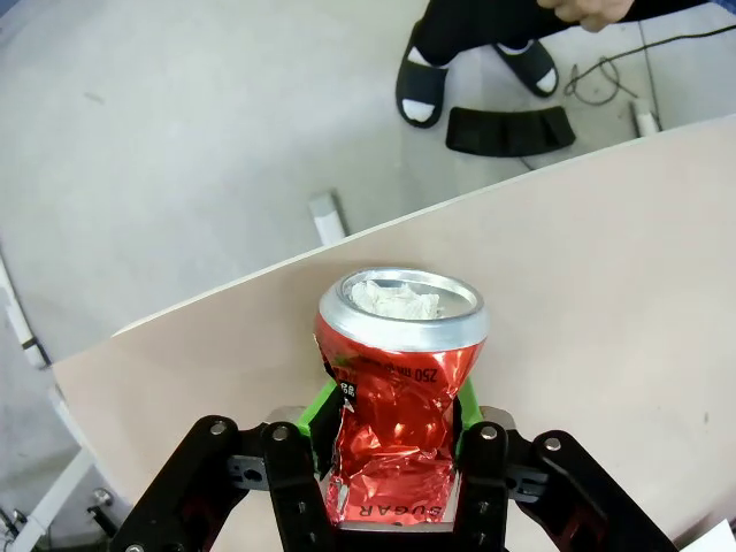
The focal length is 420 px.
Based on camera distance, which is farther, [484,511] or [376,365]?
[376,365]

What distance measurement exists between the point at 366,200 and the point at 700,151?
2.867 feet

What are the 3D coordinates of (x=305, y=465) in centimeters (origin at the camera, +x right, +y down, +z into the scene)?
(-1.5, 4.4, 9.2)

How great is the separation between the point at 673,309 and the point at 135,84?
118.4 centimetres

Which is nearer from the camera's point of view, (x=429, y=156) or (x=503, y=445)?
(x=503, y=445)

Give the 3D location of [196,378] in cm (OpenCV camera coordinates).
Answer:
(-6.9, 3.9, 15.6)

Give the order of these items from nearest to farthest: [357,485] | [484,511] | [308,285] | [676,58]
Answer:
1. [484,511]
2. [357,485]
3. [308,285]
4. [676,58]

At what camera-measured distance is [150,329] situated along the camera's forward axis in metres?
0.15

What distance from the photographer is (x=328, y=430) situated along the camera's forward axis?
11.6cm

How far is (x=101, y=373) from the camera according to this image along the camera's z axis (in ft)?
0.50

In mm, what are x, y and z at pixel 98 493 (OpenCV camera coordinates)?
(-935, 735, 1099)

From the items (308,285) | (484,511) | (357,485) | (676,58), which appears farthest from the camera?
(676,58)

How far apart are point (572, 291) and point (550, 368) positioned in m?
0.03

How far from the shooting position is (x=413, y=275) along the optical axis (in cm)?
13.2

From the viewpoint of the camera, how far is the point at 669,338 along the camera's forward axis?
0.17m

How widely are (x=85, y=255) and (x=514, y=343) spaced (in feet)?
3.89

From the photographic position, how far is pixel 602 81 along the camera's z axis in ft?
2.94

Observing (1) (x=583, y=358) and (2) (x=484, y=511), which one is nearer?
(2) (x=484, y=511)

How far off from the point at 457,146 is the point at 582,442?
87.4 centimetres

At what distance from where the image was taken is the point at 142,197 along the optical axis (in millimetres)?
961

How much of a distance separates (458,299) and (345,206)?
0.89 meters

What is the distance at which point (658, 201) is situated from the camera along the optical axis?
14.9 cm

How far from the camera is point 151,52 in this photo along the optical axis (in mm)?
878
